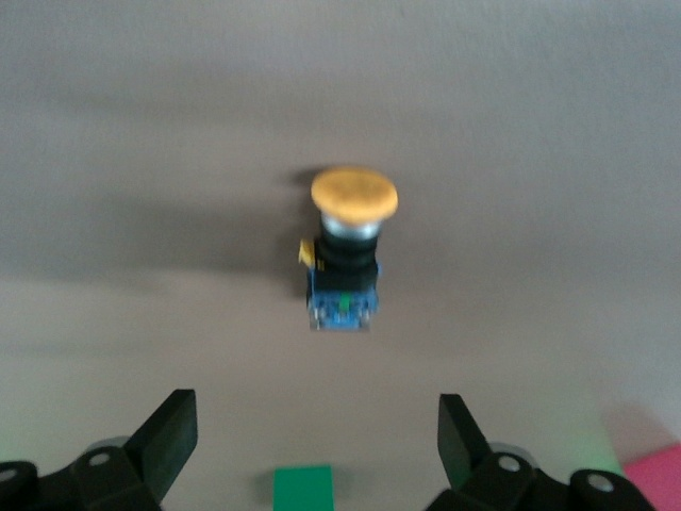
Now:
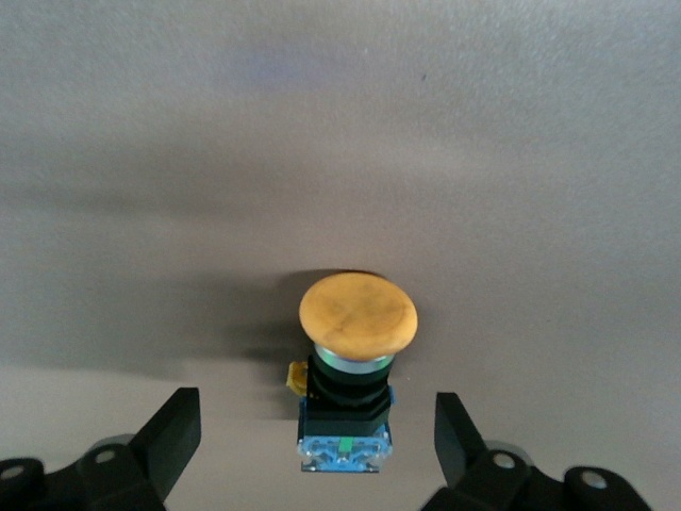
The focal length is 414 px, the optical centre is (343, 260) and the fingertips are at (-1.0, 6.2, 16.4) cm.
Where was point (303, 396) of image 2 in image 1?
[311, 265]
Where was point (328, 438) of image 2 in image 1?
[331, 294]
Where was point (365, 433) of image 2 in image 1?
[359, 289]
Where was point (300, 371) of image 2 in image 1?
[308, 246]
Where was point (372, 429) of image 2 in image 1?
[365, 286]
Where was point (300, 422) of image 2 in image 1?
[308, 288]
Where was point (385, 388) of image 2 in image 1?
[374, 258]
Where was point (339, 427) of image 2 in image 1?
[340, 285]
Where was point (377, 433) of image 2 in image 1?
[368, 289]
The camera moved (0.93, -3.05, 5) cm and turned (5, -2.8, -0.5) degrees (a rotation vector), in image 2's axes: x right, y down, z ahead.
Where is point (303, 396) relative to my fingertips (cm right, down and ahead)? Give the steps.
Same point in image 1: (311, 265)
Lens distortion: small
Without the rotation = (311, 265) rotated by (-5, 2.8, 0.5) degrees = (331, 301)
Parallax in y = 301 - 396 = -95 px
Pixels from centre = 301 - 260 = 41 px
Depth = (focal length * move down - pixels from centre * move ahead) / parallax = (414 * (-3.05) - 41 * 5) / (-95) = (-1262.7 - 205) / (-95) = -1467.7 / (-95) = 15.4 cm
Right of the camera = (x - centre x) * depth / focal length = (303 - 343) * 15.4 / 414 = -1.5 cm
Down from the camera = (y - centre y) * depth / focal length = (396 - 260) * 15.4 / 414 = 5.1 cm
Offset = (right, down, depth) - fingertips = (-1.5, 5.1, 15.4) - (-1.0, 6.2, 16.4) = (-0.5, -1.1, -1.0) cm
Between the fingers? maybe
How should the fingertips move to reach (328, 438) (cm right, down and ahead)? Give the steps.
Same point in image 1: (331, 294)
Lens distortion: small
Without the rotation = (331, 294) rotated by (-5, 2.8, 0.5) degrees = (351, 331)
Parallax in y = 331 - 438 = -107 px
Pixels from centre = 331 - 260 = 71 px
Depth = (focal length * move down - pixels from centre * move ahead) / parallax = (414 * (-3.05) - 71 * 5) / (-107) = (-1262.7 - 355) / (-107) = -1617.7 / (-107) = 15.1 cm
Right of the camera = (x - centre x) * depth / focal length = (328 - 343) * 15.1 / 414 = -0.5 cm
Down from the camera = (y - centre y) * depth / focal length = (438 - 260) * 15.1 / 414 = 6.5 cm
Offset = (right, down, depth) - fingertips = (-0.5, 6.5, 15.1) - (-1.0, 6.2, 16.4) = (0.5, 0.3, -1.3) cm
Between the fingers? yes
